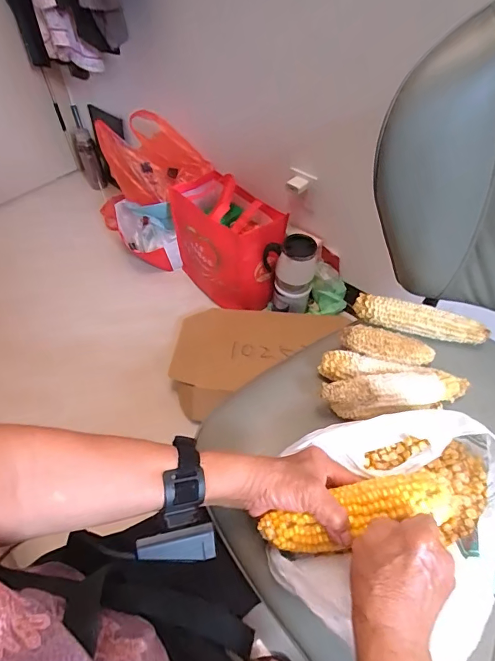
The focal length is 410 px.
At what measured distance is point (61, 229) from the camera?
1.638 meters

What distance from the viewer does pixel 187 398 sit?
37.39 inches

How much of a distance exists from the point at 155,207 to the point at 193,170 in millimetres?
168

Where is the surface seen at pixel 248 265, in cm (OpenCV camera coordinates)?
(0.2, -17.3, 108.7)

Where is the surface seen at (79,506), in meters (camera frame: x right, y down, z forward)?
(-0.126, 0.131, 0.302)

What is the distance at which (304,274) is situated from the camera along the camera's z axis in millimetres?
1050

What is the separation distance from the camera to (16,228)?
1613mm

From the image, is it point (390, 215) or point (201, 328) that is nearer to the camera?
point (390, 215)

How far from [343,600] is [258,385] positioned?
0.843 ft

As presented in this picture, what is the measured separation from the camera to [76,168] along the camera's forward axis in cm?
173.6

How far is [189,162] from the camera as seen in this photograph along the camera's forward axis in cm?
122.1

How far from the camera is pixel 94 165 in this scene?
155.9 centimetres

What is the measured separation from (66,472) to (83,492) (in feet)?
0.070

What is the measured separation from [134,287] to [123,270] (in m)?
0.122

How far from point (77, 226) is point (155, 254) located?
0.565m

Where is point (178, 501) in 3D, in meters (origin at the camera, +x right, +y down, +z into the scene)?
(-0.059, 0.143, 0.342)

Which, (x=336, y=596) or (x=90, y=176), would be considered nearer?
(x=336, y=596)

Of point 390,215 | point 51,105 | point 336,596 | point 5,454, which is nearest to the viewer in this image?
point 5,454

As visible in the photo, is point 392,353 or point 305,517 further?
point 392,353

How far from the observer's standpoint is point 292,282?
42.12 inches

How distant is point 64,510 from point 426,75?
52.5 centimetres

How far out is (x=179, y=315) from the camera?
46.91 inches

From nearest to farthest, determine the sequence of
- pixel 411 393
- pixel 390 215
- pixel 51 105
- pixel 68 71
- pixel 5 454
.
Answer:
1. pixel 5 454
2. pixel 411 393
3. pixel 390 215
4. pixel 68 71
5. pixel 51 105
